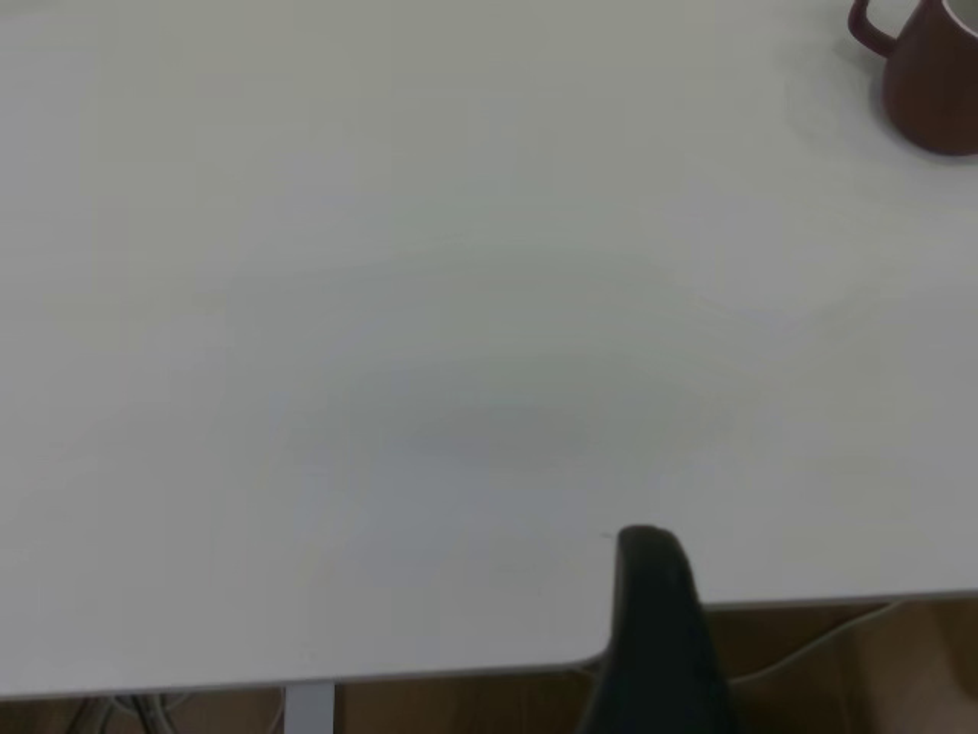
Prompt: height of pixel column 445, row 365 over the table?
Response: 0.0cm

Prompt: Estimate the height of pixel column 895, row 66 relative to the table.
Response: 3.0cm

